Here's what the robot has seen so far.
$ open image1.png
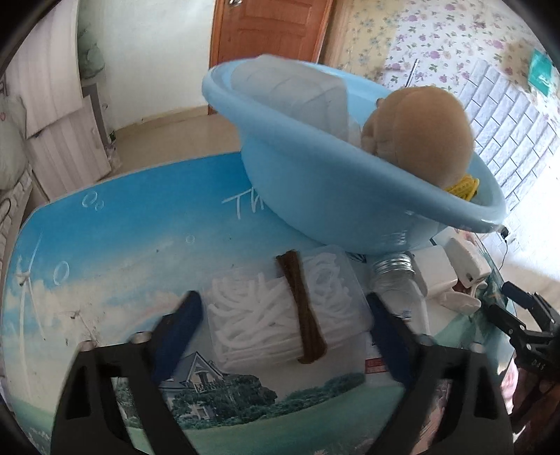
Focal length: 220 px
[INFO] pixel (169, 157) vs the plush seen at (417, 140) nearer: the plush seen at (417, 140)
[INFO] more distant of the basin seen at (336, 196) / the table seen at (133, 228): the table
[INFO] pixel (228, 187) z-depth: 178 mm
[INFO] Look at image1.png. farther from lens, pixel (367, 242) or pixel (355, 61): pixel (355, 61)
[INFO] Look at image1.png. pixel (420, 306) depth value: 108 mm
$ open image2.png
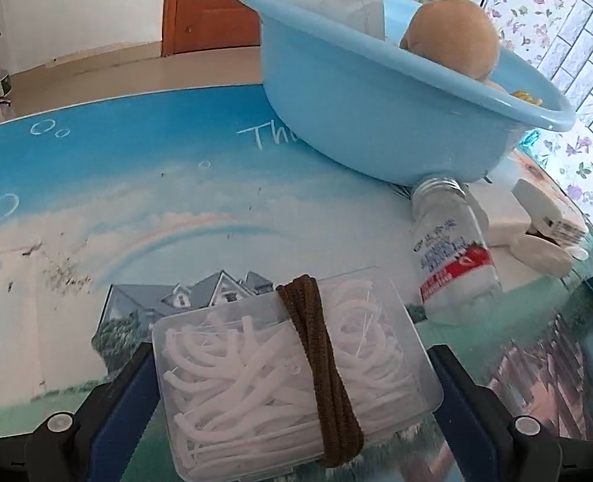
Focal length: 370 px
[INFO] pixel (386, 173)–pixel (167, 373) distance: 163 mm
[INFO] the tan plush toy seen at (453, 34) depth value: 130 mm
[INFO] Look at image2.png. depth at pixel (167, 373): 97 mm
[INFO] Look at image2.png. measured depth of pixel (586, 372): 160 mm
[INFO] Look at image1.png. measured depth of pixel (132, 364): 50 mm
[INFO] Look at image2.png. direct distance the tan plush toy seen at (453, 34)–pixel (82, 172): 204 mm
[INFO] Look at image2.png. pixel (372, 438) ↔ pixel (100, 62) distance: 1671 mm
